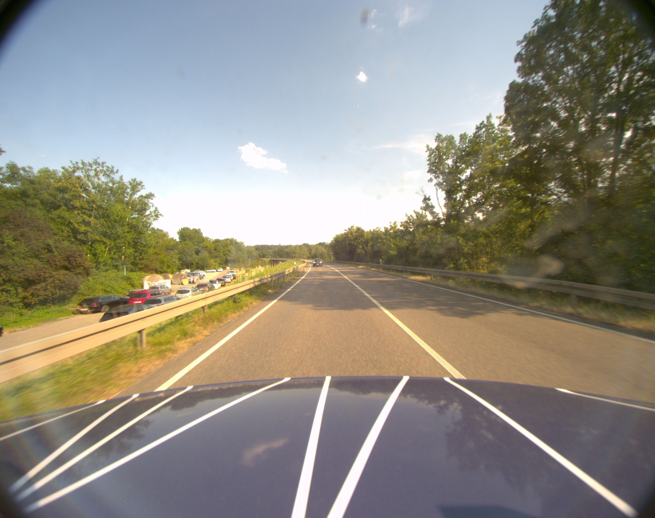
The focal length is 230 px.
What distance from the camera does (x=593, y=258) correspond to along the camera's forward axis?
7382 mm

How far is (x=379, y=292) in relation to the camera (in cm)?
1062

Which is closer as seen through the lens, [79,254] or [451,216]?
[451,216]

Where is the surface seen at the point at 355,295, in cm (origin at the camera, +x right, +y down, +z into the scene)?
(116, 148, 997)

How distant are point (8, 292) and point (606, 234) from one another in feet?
124

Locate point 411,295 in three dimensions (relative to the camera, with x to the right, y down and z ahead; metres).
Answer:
(3.45, 1.42, 9.62)

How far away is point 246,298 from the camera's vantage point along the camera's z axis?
9.47 m

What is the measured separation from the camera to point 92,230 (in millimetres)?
31983

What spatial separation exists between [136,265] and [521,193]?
5597cm

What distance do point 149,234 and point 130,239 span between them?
4176 millimetres

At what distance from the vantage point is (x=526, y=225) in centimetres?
1018

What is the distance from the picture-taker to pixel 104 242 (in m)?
34.7

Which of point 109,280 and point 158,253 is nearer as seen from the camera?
point 109,280

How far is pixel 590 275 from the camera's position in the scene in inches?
291

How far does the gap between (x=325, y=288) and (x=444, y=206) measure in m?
12.8

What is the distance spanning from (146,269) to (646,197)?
65150 mm

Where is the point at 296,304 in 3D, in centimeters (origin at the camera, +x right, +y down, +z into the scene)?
(-122, 160, 857)

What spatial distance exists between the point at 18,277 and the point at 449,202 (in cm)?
3451

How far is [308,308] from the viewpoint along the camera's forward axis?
772 centimetres

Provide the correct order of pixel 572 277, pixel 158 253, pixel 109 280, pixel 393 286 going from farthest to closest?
pixel 158 253 > pixel 109 280 > pixel 393 286 > pixel 572 277

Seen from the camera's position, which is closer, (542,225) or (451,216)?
(542,225)

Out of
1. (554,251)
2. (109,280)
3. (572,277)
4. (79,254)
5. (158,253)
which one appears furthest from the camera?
(158,253)

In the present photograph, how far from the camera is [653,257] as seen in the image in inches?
240
